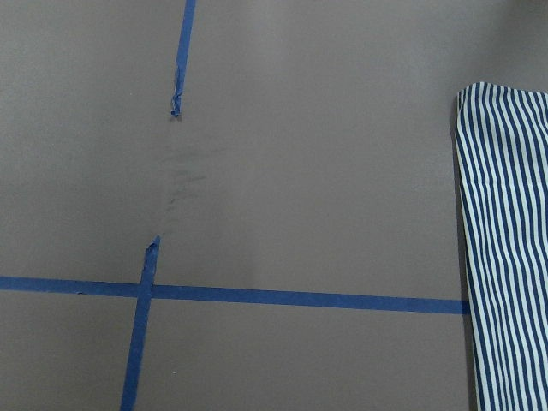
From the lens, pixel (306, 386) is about 272 millimetres away.
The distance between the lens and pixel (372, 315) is 287 millimetres.
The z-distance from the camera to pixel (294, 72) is 358 millimetres.
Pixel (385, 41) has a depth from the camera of 369 millimetres.
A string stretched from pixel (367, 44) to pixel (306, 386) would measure 296 millimetres.
